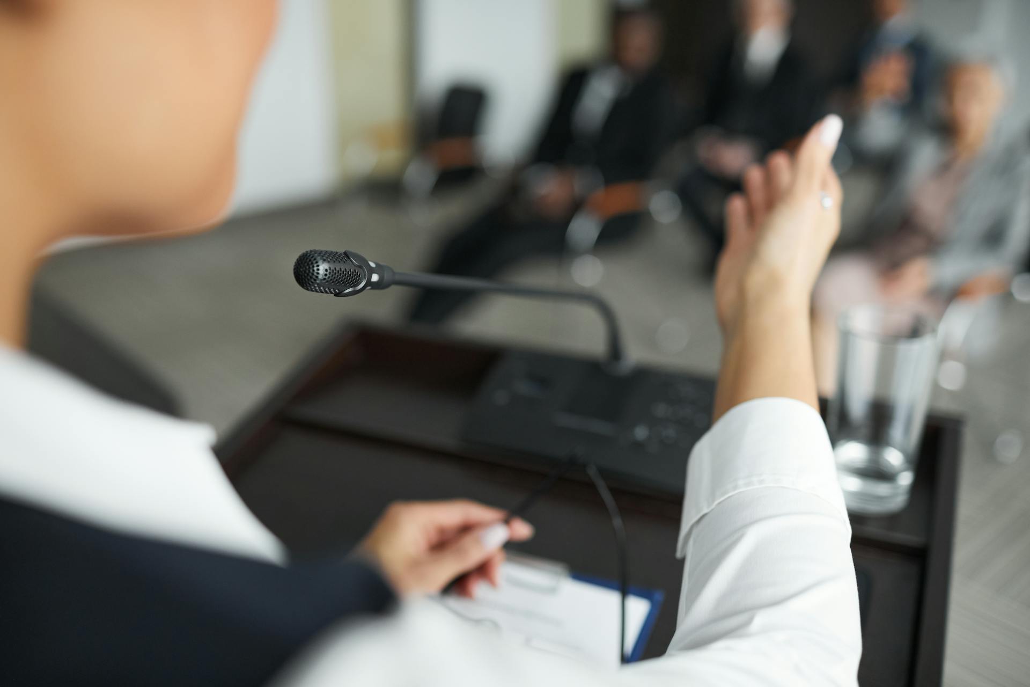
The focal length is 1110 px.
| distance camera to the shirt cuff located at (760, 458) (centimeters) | 67.3 |
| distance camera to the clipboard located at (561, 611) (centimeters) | 84.0 |
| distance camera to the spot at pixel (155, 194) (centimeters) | 53.5 |
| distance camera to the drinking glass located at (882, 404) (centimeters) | 93.1 |
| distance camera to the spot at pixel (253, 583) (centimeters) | 47.1 |
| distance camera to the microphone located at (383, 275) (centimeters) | 76.3 |
